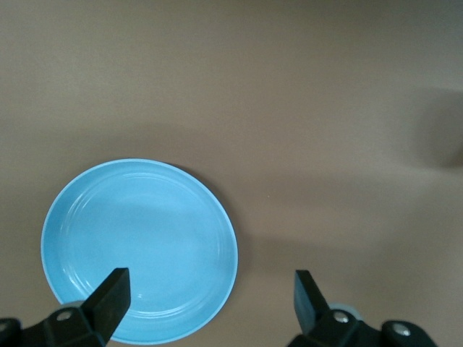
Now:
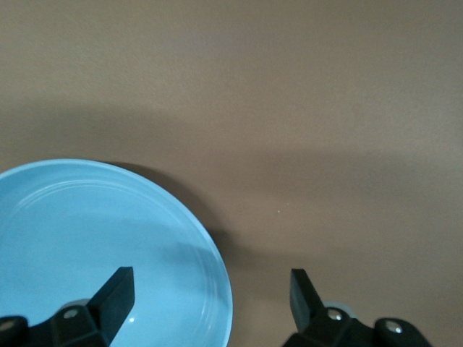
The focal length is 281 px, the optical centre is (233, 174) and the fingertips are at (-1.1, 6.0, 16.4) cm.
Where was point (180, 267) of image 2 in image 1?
[204, 244]
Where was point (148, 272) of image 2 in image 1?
[181, 246]
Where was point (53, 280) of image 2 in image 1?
[112, 250]
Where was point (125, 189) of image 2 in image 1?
[171, 181]
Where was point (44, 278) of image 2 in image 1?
[105, 249]
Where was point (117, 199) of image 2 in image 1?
[164, 189]
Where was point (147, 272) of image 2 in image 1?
[180, 246]
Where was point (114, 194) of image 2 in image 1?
[163, 184]
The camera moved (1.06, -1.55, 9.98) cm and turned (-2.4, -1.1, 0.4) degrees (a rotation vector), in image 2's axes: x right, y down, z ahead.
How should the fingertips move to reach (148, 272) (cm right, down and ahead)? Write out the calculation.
In image 1: (181, 246)
Lens distortion: small
With the camera's turn undone = (181, 246) rotated by (2.4, 1.1, -0.4) degrees = (187, 234)
Shift in x = 187 − 148 = 39 px
Pixels from centre = 187 − 233 = -46 px
Depth = (focal length × move right − pixels from centre × move ahead) / shift = (281 × 1.06 − (-46) × 9.98) / 39 = (297.86 − (-459.08)) / 39 = 756.94 / 39 = 19.4 cm
Right of the camera = (x − centre x) × depth / focal length = (148 − 233) × 19.4 / 281 = -5.9 cm
Down from the camera = (y − centre y) × depth / focal length = (272 − 174) × 19.4 / 281 = 6.8 cm
Offset = (right, down, depth) − fingertips = (-5.9, 6.8, 19.4) − (-1.1, 6.0, 16.4) = (-4.8, 0.8, 3.0) cm
Would the fingertips close on that exact spot? no
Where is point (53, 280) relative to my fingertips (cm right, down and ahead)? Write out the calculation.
In image 1: (112, 250)
Lens distortion: small
With the camera's turn undone = (112, 250) rotated by (2.4, 1.1, -0.4) degrees = (120, 238)
Shift in x = 120 − 53 = 67 px
Pixels from centre = 120 − 233 = -113 px
Depth = (focal length × move right − pixels from centre × move ahead) / shift = (281 × 1.06 − (-113) × 9.98) / 67 = (297.86 − (-1127.74)) / 67 = 1425.6 / 67 = 21.3 cm
Right of the camera ≈ -13.8 cm
Down from the camera ≈ 8.1 cm
Offset = (right, down, depth) − fingertips = (-13.8, 8.1, 21.3) − (-1.1, 6.0, 16.4) = (-12.7, 2.1, 4.9) cm
Would the fingertips close on that exact spot? no
